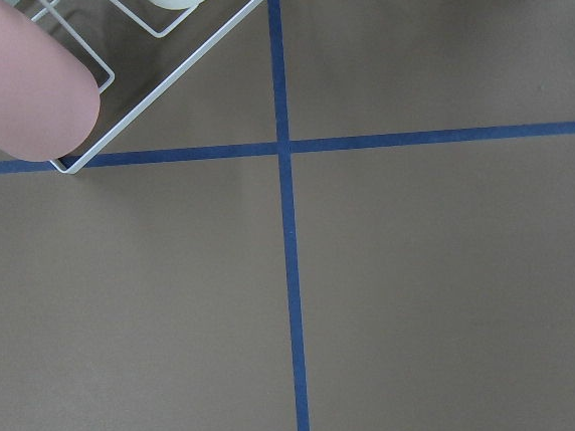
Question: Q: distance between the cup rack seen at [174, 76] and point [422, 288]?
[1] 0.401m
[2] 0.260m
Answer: 2

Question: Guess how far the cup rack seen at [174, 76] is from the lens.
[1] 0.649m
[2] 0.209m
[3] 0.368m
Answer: 3

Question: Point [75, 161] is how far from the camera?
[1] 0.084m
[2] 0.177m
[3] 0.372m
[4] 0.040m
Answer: 3

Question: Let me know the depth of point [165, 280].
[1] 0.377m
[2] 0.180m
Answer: 1

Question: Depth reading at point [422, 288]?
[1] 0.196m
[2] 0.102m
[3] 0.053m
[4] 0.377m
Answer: 4

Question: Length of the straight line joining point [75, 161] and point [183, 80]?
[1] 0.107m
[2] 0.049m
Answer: 1

